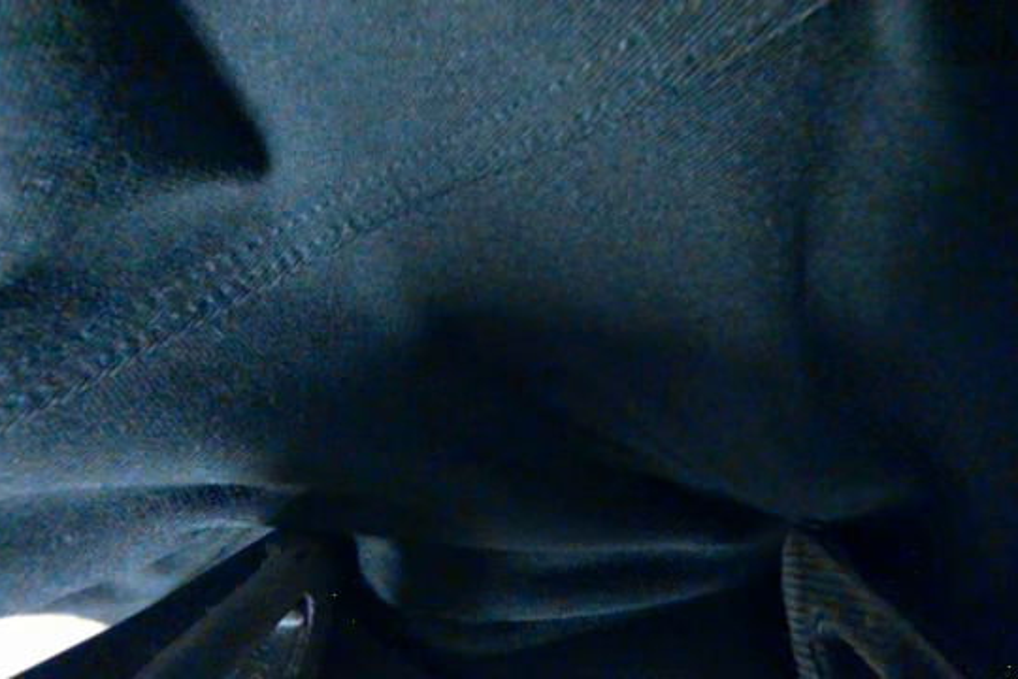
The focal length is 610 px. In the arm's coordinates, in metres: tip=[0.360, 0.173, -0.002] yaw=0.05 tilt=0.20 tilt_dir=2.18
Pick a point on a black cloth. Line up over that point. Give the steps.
Black cloth: pixel (549, 291)
Where the gripper would land: (560, 559)
Gap right in the picture ≈ -0.002 m
Gap up in the picture ≈ 0.043 m
Picture right, in the arm's axes = (cos(yaw), sin(yaw)) = (cos(0.05), sin(0.05)) = (0.999, 0.050)
Picture up, in the arm's axes = (-sin(yaw), cos(yaw)) = (-0.050, 0.999)
Move = gap right · picture right + gap up · picture up = -0.002 · (0.999, 0.050) + 0.043 · (-0.050, 0.999) = (-0.004, 0.043) m
New position = tip + move = (0.360, 0.173) + (-0.004, 0.043) = (0.356, 0.216) m
Distance to move = √((-0.004)² + 0.043²) = 0.043 m
Lined up before the move (within 0.02 m)? 0.043 ≥ 0.02, so no
